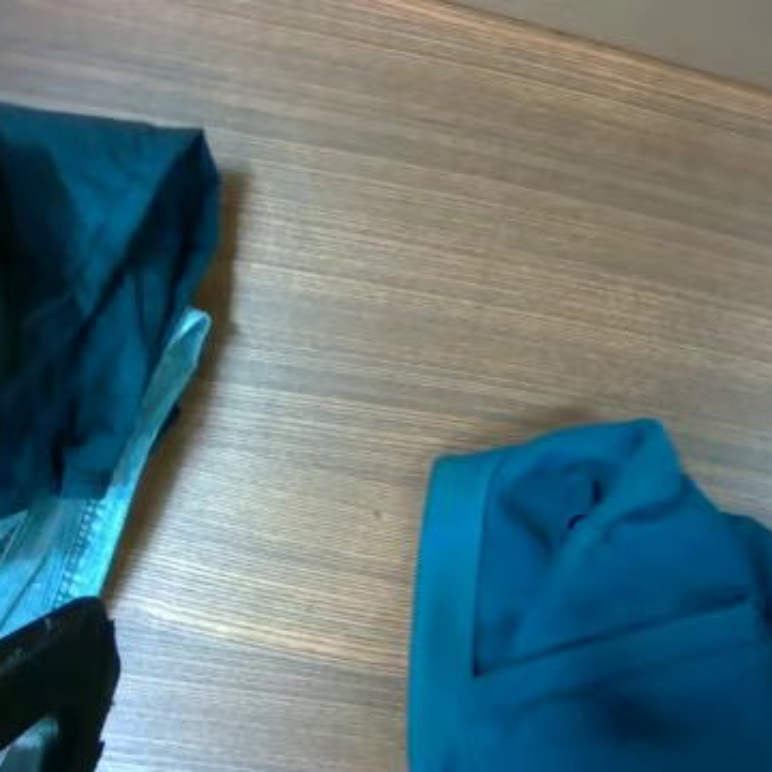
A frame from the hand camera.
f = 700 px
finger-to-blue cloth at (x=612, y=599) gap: 28.7 centimeters
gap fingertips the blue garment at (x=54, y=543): 31.4 centimeters
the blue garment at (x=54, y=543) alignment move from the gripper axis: left: 19.6 centimeters, down: 14.5 centimeters
